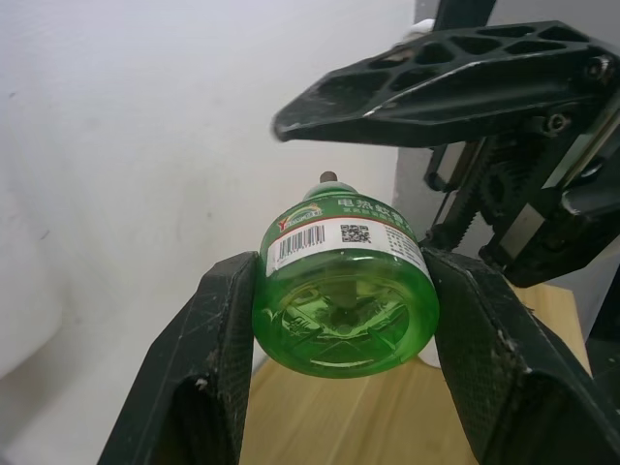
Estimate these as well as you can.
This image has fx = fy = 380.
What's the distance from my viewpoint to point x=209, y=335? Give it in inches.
2.5 inches

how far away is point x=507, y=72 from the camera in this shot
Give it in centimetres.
9.6 centimetres

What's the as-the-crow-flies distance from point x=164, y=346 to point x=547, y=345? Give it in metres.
0.062 metres

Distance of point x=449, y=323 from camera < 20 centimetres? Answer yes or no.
yes

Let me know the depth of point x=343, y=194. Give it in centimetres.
9.7 centimetres

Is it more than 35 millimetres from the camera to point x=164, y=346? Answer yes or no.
yes

